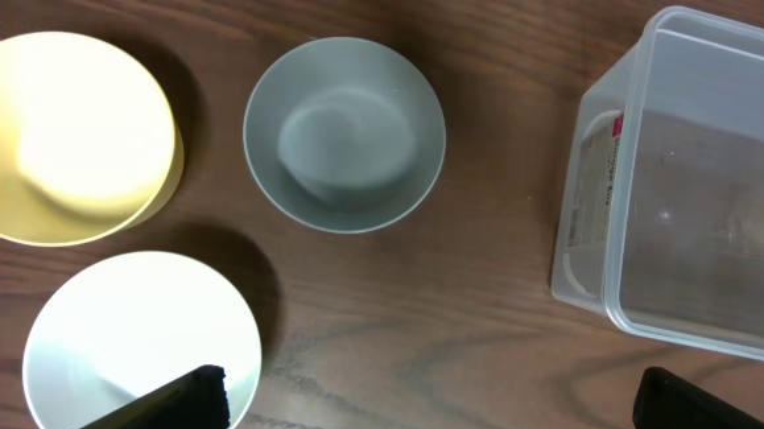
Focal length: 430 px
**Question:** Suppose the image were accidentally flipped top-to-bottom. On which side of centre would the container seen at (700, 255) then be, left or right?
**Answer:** Right

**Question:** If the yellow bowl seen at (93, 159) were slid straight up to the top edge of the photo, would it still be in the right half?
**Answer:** No

